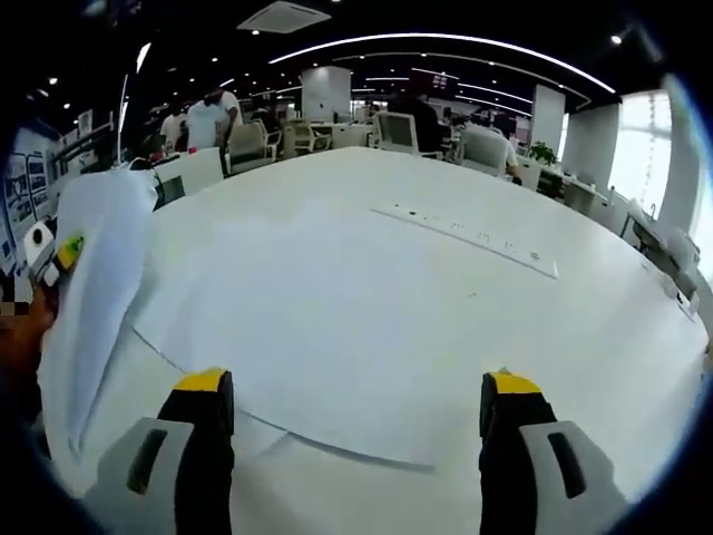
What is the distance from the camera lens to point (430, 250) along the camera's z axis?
0.27 m

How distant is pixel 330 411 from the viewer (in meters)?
0.12

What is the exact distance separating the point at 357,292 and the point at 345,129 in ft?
11.65

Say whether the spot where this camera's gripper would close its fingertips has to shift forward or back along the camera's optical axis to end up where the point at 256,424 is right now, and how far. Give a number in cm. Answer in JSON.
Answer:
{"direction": "back", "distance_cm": 2.0}

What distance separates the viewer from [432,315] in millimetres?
184

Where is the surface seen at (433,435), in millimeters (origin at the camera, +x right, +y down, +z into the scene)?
(45, 96, 107)

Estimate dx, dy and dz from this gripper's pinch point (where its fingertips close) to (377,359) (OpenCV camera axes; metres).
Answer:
(0.002, 0.005, 0.024)

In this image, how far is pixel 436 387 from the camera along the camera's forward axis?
13.3 cm

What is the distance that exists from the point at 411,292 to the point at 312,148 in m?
3.56

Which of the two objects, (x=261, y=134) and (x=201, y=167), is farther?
(x=261, y=134)

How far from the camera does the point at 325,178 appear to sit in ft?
1.61

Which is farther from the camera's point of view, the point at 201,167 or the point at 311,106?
the point at 311,106

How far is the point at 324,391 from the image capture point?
0.13m

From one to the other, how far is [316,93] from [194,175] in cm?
444.8

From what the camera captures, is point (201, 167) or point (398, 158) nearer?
point (398, 158)

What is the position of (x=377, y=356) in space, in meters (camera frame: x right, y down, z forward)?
(0.014, 0.059, 0.154)

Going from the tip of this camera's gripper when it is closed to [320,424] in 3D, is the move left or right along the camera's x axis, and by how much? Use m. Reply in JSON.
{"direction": "left", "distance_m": 0.032}

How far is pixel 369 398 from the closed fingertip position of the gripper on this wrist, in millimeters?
23

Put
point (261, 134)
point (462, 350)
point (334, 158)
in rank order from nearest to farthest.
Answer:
point (462, 350) → point (334, 158) → point (261, 134)

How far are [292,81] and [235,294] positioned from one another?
19.774ft

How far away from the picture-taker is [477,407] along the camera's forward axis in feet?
0.39

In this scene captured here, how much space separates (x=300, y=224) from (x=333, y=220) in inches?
1.84

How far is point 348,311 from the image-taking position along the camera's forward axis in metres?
0.19

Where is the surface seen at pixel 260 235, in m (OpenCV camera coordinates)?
(-0.125, -0.045, 0.283)

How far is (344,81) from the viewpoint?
14.125 ft

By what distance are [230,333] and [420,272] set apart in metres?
0.18

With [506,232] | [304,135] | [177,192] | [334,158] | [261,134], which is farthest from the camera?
[304,135]
